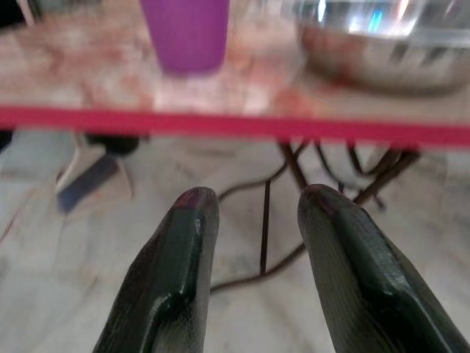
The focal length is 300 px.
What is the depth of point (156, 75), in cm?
23.2
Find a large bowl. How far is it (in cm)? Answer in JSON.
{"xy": [382, 40], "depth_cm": 16.3}
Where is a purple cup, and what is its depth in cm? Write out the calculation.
Position in the image: (186, 33)
Edge pixels: (150, 36), (226, 36)
Apparent size = 226 - 150 = 76 px
True size: about 5.6 cm
Distance = focal length * true size / apparent size = 300 * 5.6 / 76 = 22.1 cm
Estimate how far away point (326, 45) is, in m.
0.194
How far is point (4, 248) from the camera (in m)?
1.017
